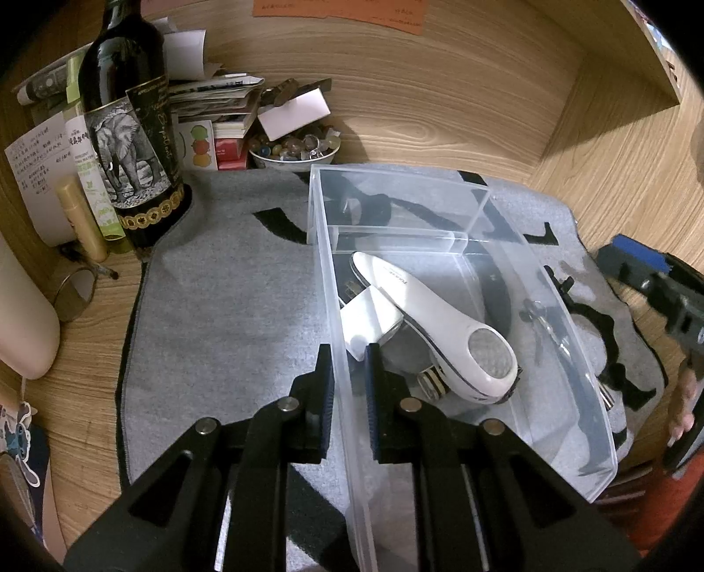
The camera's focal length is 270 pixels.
Prompt: depth of the spot at pixel (477, 266)
(in inches) Just the number.
Response: 9.5

Prompt: In terms of distance to the camera, which is greater: the spot at pixel (218, 396) or the spot at pixel (287, 141)?
Response: spot at pixel (287, 141)

Prompt: how far past the spot at pixel (254, 62) is the spot at pixel (381, 75), depth-wise
(in inches) Just the number.
Response: 1.8

Prompt: Which is nearer to us in this shot, the spot at pixel (461, 121) or the spot at pixel (396, 393)?
Response: spot at pixel (396, 393)

